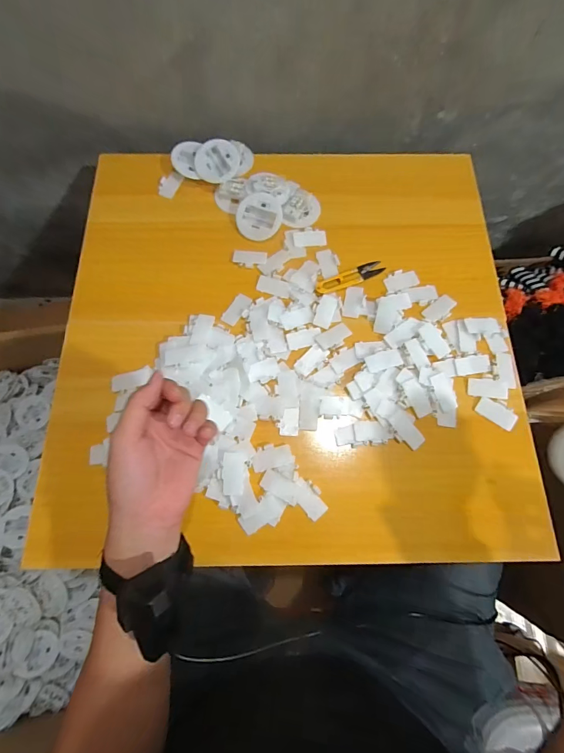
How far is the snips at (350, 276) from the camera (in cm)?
49.9
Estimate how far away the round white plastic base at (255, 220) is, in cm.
52.0
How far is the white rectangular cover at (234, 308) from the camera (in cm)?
48.7
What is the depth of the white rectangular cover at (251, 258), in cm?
50.9
